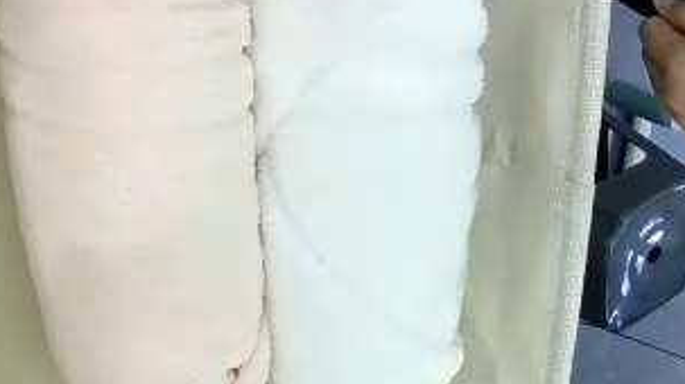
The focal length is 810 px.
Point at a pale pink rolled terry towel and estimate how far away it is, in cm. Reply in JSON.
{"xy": [127, 132], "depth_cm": 22.0}
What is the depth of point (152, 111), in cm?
21.9
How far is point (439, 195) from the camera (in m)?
0.276
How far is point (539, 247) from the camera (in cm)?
29.0
